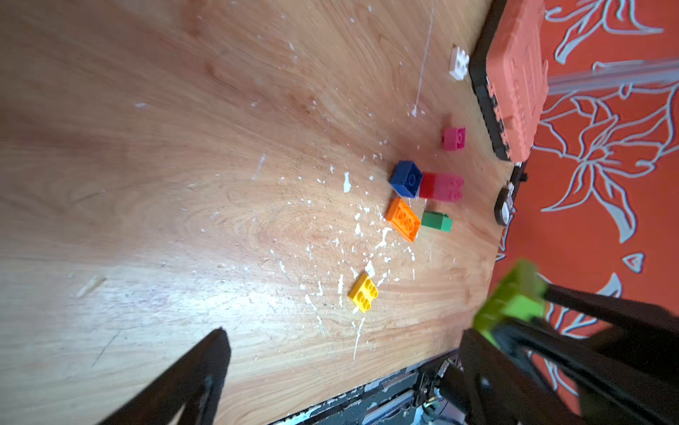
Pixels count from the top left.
1. How far does the hand have to reach forward to get level with the yellow lego brick near <364, 293>? Use a full sentence.
To be level with the yellow lego brick near <364, 293>, the gripper must still advance 14.2 centimeters.
2. In this wrist-cam shot, is the yellow lego brick near <364, 293> on the left or the right side of the fingers? Use a full sentence.
The yellow lego brick near <364, 293> lies to the gripper's right.
3. Is the blue brick near <406, 179> left or right of the robot hand? Use a full sentence.
The lateral correction needed for the blue brick near <406, 179> is to the right.
4. Tool tip moves 10 centimeters along its heading. Still short of the blue brick near <406, 179> afterwards? Return a boolean.
True
